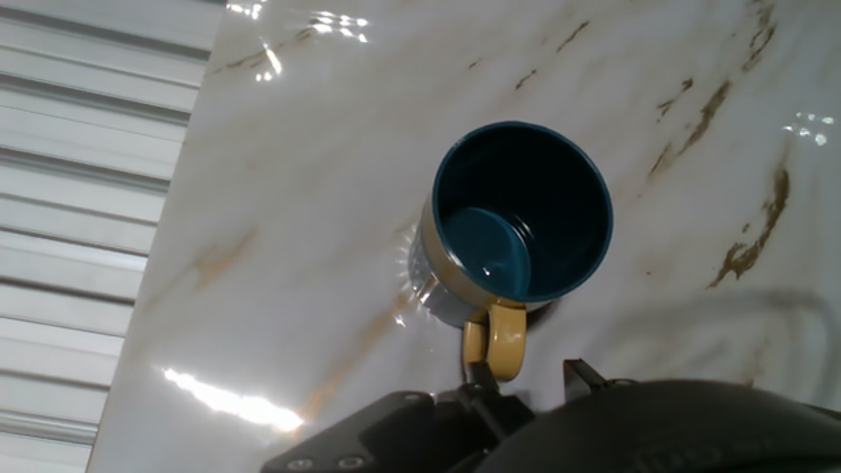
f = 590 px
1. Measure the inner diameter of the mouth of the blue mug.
About 0.078 meters
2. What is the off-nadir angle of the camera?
About 19 deg
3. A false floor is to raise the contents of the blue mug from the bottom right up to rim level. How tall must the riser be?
About 0.103 meters
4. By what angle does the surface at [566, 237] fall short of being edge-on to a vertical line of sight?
About 4 deg
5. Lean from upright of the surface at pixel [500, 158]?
About 2 deg
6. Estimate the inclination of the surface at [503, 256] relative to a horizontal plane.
About 2 deg
